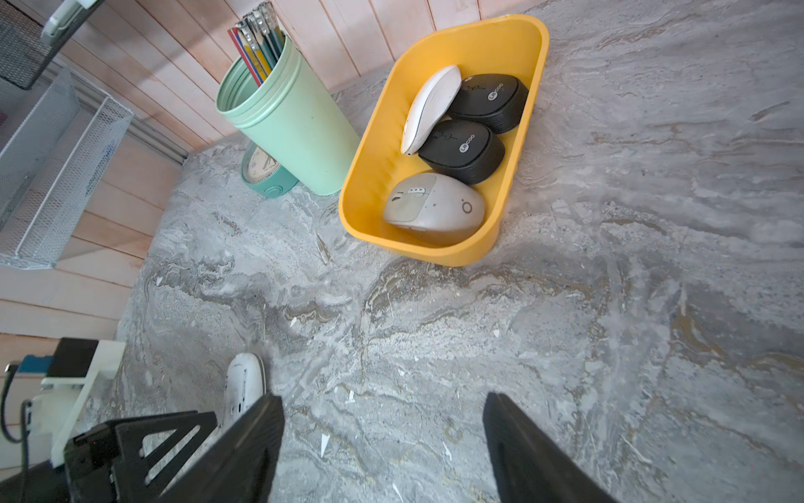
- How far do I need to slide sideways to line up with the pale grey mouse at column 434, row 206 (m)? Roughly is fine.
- right 0.04 m
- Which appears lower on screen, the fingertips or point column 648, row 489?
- point column 648, row 489
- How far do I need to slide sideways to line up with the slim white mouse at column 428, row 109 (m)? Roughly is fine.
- right 0.04 m
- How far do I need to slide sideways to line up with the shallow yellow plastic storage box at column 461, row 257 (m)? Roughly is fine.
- right 0.06 m
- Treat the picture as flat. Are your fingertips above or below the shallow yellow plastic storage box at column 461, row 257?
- below
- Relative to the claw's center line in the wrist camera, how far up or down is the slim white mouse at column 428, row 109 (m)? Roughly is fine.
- up 0.08 m
